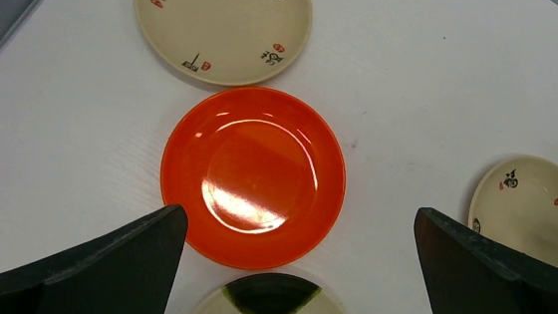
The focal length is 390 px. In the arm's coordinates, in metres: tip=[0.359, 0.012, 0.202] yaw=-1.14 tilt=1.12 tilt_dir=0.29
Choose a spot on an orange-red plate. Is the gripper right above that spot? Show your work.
Orange-red plate: at (253, 177)
Going straight down, the gripper lands at: (247, 234)
Error right in the picture ≈ 0.003 m
Error up in the picture ≈ 0.047 m
Picture right, in the arm's axes = (cos(yaw), sin(yaw)) = (cos(-1.14), sin(-1.14)) = (0.418, -0.909)
Picture up, in the arm's axes = (-sin(yaw), cos(yaw)) = (0.909, 0.418)
Move = error right × picture right + error up × picture up = 0.003 × (0.418, -0.909) + 0.047 × (0.909, 0.418) = (0.044, 0.017) m
Goal = tip + move = (0.359, 0.012) + (0.044, 0.017) = (0.403, 0.029) m
Distance to move = √(0.044² + 0.017²) = 0.047 m
Lined up (within 0.02 m)? 0.047 ≥ 0.02, so no
